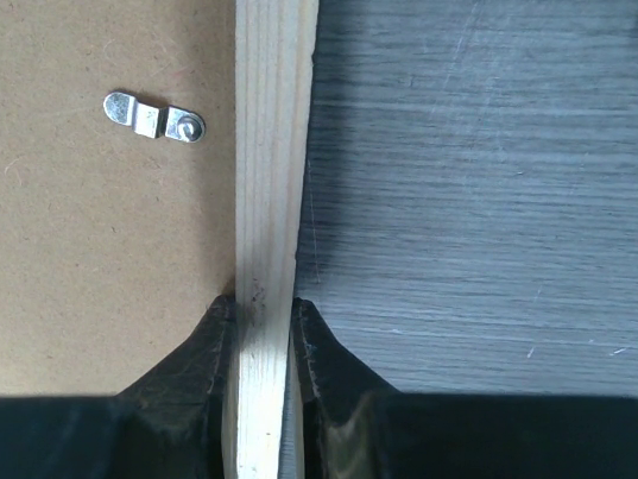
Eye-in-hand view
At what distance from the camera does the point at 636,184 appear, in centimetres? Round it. 13
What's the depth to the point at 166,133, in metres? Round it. 0.12
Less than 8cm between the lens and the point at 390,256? no
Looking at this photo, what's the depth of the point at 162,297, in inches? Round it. 6
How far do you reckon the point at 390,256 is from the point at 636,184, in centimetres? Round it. 6
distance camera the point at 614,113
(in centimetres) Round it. 12
